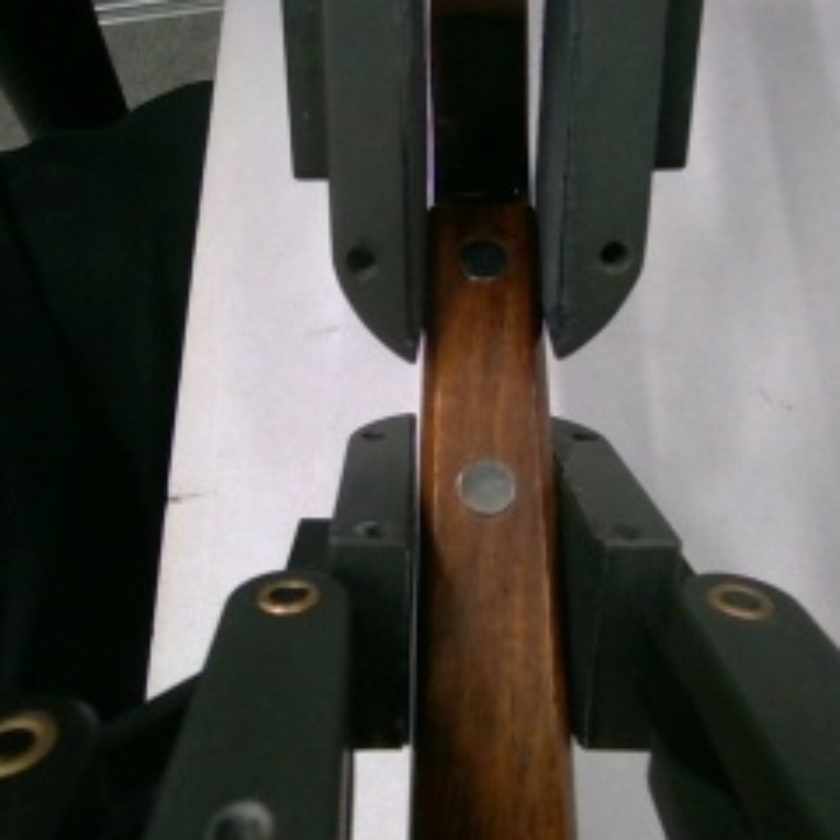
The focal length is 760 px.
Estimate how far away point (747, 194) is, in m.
0.153
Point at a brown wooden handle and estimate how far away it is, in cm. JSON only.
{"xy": [491, 792], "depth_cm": 6.1}
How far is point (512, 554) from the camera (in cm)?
6.9
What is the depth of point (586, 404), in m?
0.142
